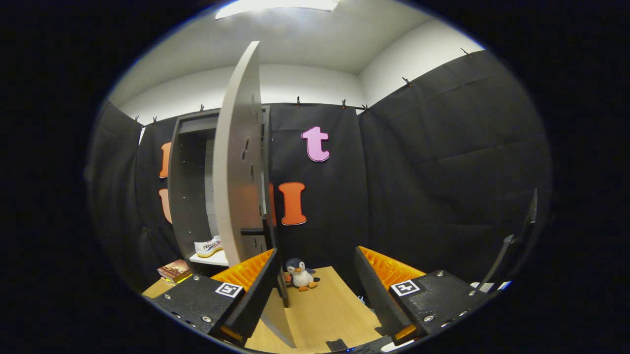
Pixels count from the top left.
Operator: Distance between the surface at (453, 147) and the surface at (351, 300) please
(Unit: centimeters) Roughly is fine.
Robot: From the surface at (453, 147) to the surface at (351, 300) it is 95 centimeters.
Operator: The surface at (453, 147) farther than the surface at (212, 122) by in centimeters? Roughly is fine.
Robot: The camera's distance to the surface at (453, 147) is greater than its distance to the surface at (212, 122) by 9 centimeters.
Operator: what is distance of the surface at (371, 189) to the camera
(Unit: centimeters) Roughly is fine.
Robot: In this image, the depth of the surface at (371, 189) is roughly 110 centimeters.
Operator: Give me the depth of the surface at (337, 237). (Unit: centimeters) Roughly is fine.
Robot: In camera coordinates, the surface at (337, 237) has a depth of 105 centimeters.
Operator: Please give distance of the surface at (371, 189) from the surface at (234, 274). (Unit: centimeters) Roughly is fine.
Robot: Taking depth into account, the surface at (371, 189) and the surface at (234, 274) are 111 centimeters apart.
